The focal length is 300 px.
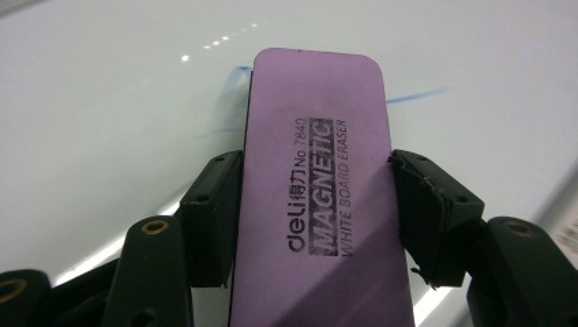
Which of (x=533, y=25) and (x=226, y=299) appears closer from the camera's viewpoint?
(x=226, y=299)

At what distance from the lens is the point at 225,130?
0.132 metres

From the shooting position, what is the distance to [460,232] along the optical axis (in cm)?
6.6

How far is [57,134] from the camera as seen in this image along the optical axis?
12.4 cm

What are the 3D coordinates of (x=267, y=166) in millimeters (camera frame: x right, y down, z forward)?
(-6, 1, 86)

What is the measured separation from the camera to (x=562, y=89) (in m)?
0.162

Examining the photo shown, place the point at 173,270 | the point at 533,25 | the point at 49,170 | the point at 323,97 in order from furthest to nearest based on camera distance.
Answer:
the point at 533,25
the point at 49,170
the point at 323,97
the point at 173,270

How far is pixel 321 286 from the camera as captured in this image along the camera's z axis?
2.96 inches

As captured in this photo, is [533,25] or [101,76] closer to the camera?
[101,76]

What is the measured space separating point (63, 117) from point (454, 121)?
0.593 feet

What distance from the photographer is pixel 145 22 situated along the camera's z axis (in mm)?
153

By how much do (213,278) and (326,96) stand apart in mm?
64

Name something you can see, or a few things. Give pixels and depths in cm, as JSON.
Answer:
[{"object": "purple magnetic whiteboard eraser", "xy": [314, 184], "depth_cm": 8.5}]

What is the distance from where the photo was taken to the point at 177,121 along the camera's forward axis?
132mm

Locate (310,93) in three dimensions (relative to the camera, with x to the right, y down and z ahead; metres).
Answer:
(0.007, -0.023, 0.097)

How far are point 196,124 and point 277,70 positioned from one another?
5.2 cm

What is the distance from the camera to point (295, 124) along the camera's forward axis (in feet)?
0.301

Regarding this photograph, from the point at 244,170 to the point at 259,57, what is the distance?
4.1cm
